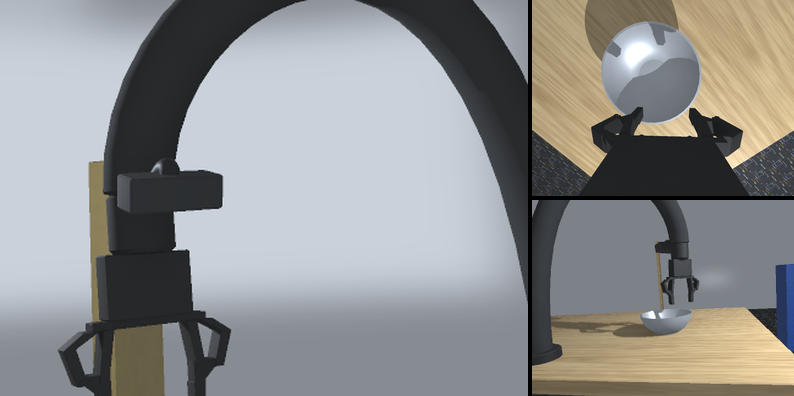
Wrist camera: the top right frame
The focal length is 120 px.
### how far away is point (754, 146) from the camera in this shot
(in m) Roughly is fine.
0.25

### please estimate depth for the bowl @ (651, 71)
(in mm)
222

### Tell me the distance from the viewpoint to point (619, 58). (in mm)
195

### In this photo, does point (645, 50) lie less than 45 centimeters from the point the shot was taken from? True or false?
True

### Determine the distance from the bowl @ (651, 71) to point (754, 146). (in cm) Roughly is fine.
27

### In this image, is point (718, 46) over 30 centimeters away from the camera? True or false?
False

